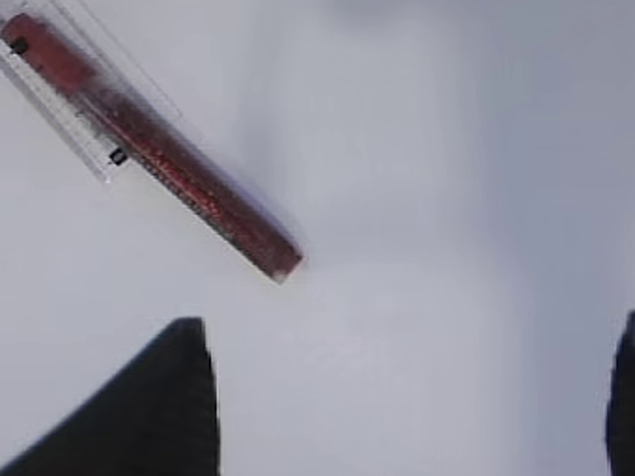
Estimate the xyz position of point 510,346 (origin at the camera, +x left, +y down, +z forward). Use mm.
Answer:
(-71, 40, 337)

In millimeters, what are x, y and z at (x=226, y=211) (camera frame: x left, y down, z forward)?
(32, -9, 329)

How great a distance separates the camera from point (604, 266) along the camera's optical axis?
1.074 feet

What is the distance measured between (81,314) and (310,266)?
8.6 centimetres

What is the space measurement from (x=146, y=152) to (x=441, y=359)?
0.13m

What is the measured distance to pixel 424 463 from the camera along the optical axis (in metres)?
0.35

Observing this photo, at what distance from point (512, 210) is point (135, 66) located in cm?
14.5

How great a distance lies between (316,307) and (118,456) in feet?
0.83

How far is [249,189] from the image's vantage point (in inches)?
13.29

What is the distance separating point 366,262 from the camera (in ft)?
1.11

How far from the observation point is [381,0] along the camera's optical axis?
0.32 metres

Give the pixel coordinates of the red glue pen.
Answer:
[155,148]

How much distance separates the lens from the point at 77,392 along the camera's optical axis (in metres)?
0.36

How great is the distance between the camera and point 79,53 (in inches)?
13.13

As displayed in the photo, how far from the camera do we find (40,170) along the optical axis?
345 mm
